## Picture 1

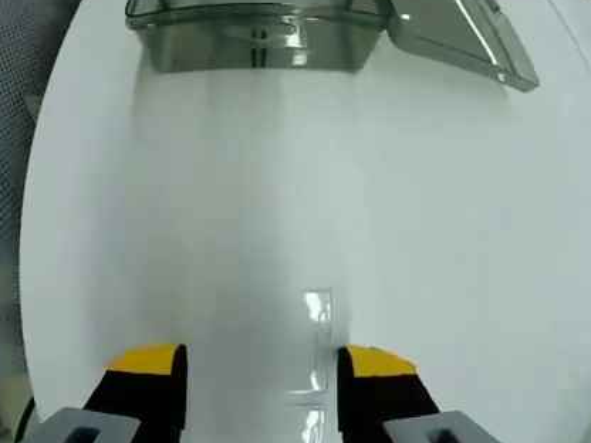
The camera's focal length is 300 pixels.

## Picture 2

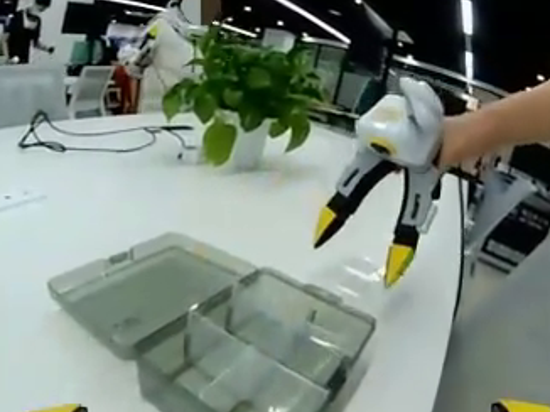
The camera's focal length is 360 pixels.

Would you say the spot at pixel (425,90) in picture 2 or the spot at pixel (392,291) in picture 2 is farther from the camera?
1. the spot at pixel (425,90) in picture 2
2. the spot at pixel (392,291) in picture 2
2
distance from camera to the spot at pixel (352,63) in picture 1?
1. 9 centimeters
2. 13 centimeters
2
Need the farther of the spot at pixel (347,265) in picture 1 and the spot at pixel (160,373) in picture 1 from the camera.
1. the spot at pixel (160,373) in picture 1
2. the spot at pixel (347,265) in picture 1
2
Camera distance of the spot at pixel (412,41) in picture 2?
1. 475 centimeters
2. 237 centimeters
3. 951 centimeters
1
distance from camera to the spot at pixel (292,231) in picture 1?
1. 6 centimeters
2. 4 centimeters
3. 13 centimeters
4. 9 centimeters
3
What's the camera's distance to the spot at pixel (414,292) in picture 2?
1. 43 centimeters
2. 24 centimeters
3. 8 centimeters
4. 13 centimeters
1
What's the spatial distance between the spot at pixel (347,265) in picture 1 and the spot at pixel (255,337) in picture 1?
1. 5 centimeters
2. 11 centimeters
1
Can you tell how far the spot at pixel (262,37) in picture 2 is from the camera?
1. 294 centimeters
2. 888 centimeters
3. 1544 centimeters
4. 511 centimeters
4
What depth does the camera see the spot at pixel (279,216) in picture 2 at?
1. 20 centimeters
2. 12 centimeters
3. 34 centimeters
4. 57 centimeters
4
